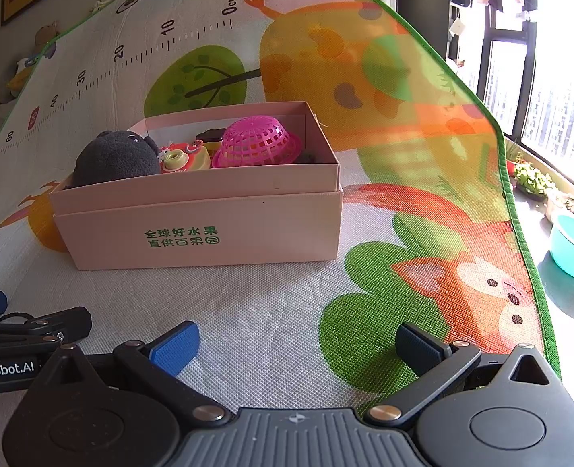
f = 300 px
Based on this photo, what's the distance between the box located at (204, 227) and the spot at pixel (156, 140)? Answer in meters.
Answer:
approx. 0.209 m
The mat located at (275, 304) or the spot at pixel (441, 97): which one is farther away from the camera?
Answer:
the spot at pixel (441, 97)
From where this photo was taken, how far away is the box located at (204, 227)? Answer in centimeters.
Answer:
approx. 17.6 cm
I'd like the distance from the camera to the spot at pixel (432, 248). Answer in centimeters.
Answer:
approx. 20.5 cm
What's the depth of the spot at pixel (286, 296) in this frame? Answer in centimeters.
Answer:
approx. 17.1 cm
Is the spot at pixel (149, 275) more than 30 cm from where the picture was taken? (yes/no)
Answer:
no
